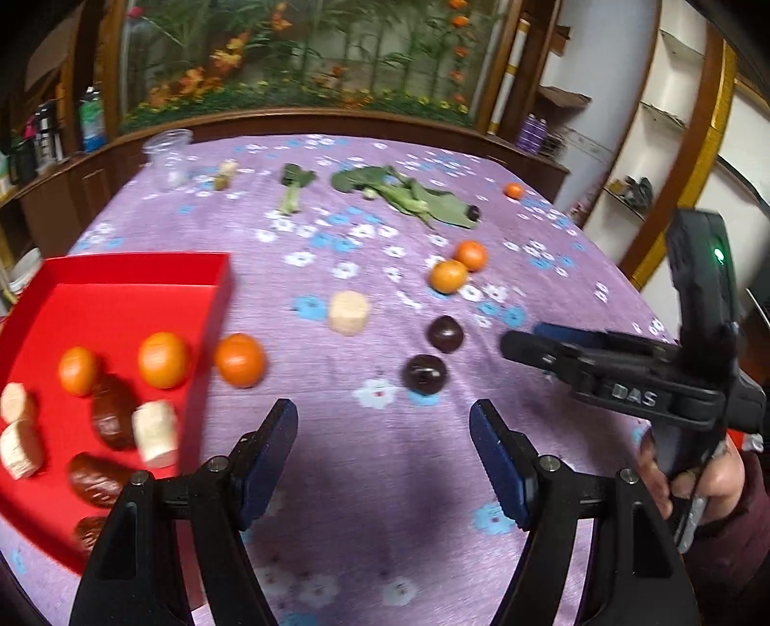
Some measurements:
The width across the pale cylinder chunk works out to 3.0 cm.
Between the shallow red cardboard tray and the purple flowered tablecloth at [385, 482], the one closer to the camera is the purple flowered tablecloth.
The range from the camera to the pale cylinder chunk is 20.7 cm.
